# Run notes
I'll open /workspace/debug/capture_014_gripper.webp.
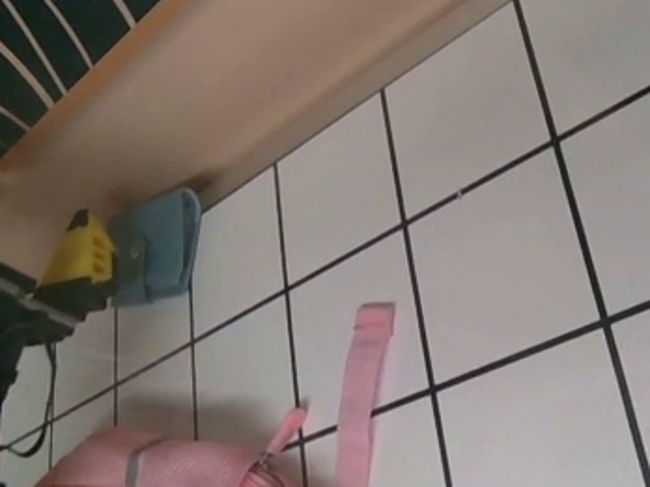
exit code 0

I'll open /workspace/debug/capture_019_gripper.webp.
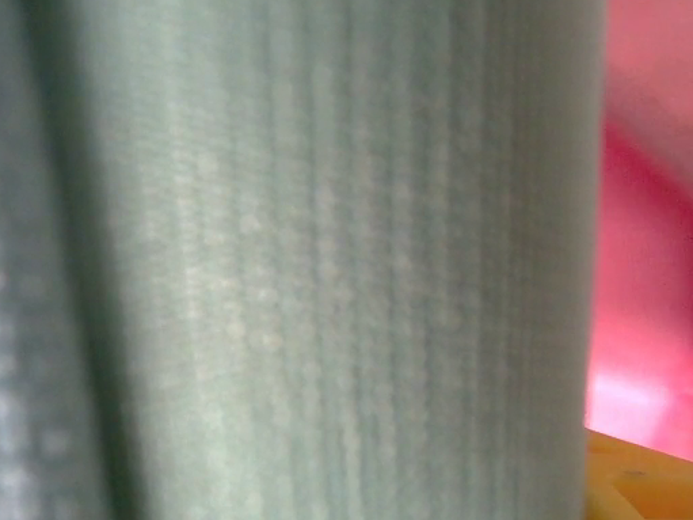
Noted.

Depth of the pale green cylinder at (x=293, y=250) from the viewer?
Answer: 54 millimetres.
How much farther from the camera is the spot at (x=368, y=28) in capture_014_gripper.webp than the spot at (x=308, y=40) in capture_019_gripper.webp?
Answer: 426 millimetres.
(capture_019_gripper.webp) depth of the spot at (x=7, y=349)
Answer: 49 millimetres.
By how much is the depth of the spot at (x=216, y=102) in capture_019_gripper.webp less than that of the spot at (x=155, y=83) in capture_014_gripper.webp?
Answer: 464 millimetres.
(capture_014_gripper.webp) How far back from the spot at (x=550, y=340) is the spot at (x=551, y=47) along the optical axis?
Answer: 51 millimetres.
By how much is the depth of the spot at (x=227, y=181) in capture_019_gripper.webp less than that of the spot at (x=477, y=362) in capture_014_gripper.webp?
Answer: 307 millimetres.
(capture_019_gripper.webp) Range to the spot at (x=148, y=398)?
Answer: 56 millimetres.
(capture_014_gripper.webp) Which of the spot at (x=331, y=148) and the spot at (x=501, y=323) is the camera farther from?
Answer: The spot at (x=331, y=148).
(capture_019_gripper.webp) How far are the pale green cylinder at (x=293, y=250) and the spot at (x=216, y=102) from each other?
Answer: 16 millimetres.
